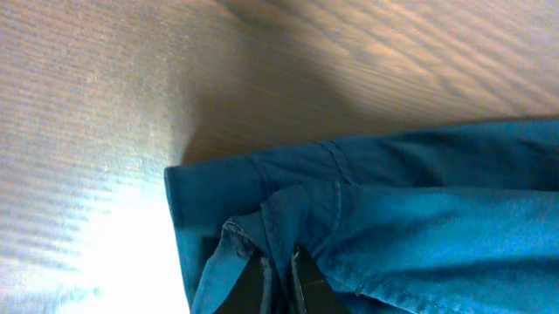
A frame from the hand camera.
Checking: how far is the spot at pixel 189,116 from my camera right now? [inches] About 7.3in.
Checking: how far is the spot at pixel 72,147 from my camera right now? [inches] About 6.6in.
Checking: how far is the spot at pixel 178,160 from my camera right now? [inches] About 7.2in.
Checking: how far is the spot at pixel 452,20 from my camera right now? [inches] About 9.3in.
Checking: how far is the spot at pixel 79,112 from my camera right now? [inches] About 6.6in.
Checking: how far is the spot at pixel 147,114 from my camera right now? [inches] About 7.0in.
